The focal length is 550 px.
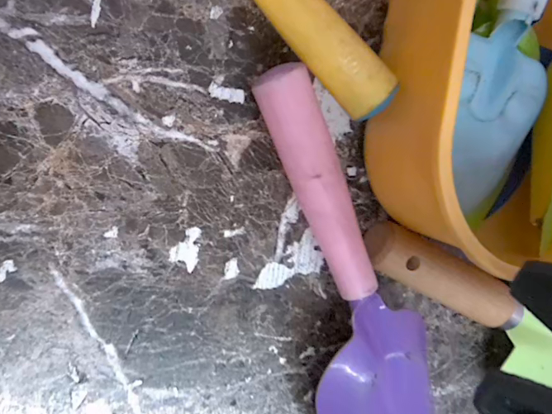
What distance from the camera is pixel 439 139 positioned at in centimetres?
23.0

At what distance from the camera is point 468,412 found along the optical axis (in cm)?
34.4

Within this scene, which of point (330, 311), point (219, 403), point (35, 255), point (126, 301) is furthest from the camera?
point (330, 311)

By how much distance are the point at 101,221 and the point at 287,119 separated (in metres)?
0.091

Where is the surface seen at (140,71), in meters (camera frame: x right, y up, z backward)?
(-0.060, 0.056, -0.232)

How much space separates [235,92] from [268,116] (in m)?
0.022

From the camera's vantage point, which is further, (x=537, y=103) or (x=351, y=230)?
(x=537, y=103)

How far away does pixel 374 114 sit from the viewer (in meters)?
0.253

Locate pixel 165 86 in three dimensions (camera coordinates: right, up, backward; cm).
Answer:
(-5.0, 5.1, -23.9)

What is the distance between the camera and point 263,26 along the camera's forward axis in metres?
0.259

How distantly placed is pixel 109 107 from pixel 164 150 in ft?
0.100

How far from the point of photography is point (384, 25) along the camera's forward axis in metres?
0.281

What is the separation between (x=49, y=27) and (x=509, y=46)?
20.5cm

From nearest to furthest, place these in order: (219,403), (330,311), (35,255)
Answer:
(35,255) → (219,403) → (330,311)

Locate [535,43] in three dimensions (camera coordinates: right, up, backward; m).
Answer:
(0.122, 0.076, -0.295)

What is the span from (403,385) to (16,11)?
0.235m

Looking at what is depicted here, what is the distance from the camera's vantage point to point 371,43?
11.39 inches

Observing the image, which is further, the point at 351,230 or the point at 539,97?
the point at 539,97

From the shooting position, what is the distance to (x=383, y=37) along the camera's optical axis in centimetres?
29.2

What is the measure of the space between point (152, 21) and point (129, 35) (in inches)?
0.48

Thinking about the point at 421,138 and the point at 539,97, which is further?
the point at 539,97

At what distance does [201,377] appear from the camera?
0.263 m

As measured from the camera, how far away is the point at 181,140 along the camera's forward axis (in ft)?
0.806
